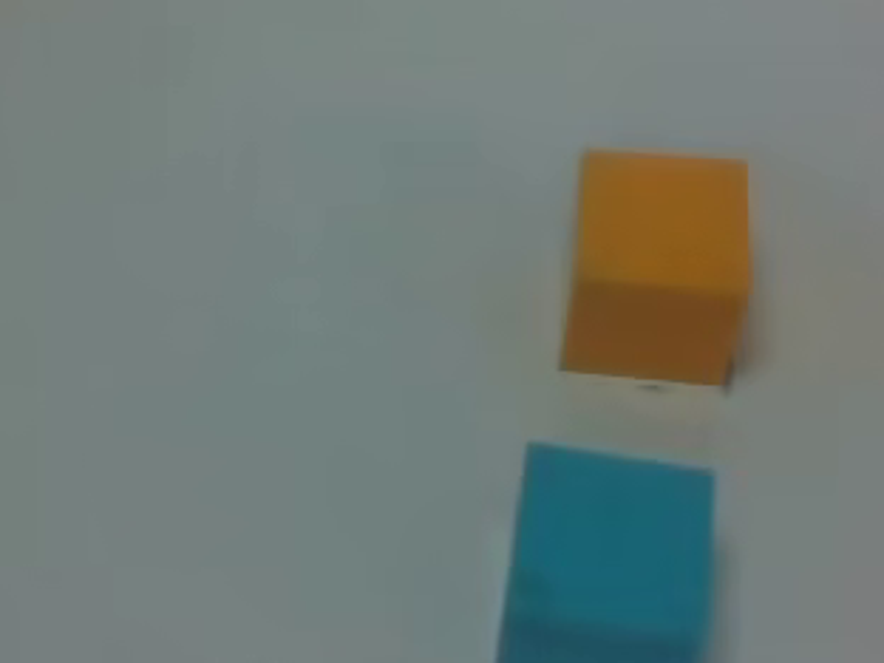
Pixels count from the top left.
Input: Sweeping your gaze up the frame from its lower edge, which would you notice first, the cyan-blue block seen at (613,573) or the orange cube seen at (664,276)?
Output: the cyan-blue block
Input: Scanning this photo from top to bottom, which of the cyan-blue block seen at (613,573) or the orange cube seen at (664,276) do you reach last?
Output: the cyan-blue block
